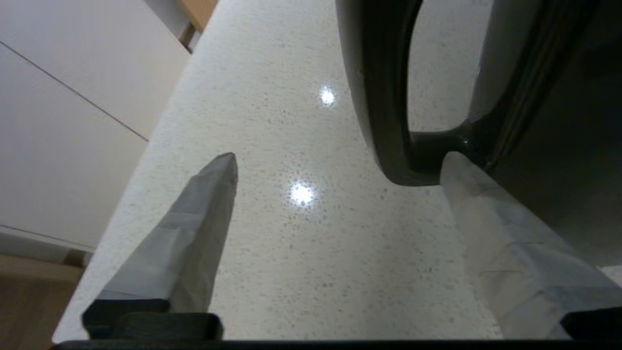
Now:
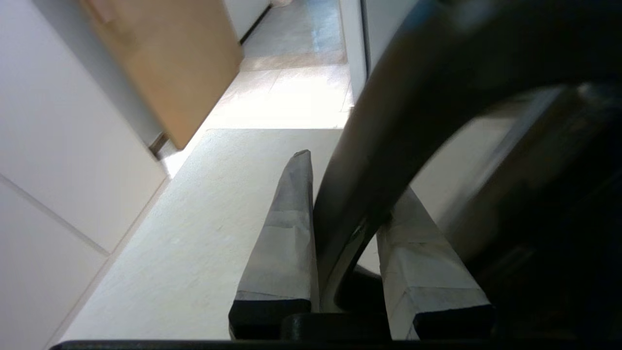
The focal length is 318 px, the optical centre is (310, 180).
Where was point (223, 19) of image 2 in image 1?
out of view
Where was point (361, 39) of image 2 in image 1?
out of view
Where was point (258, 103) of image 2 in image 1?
out of view
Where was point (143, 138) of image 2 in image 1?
[172, 30]
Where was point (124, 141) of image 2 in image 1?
[153, 32]
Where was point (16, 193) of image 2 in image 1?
[64, 91]
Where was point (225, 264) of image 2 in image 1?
[296, 82]
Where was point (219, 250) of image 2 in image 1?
[286, 71]
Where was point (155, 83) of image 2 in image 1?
out of view
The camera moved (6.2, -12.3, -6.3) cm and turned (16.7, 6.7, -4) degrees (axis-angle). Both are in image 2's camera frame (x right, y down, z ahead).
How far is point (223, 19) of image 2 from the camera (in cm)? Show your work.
Same point in image 1: out of view, so can't triangulate
Depth by eye ~ 281.3 cm
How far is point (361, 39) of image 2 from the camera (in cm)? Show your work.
Same point in image 1: out of view, so can't triangulate
Depth by eye ~ 175.3 cm
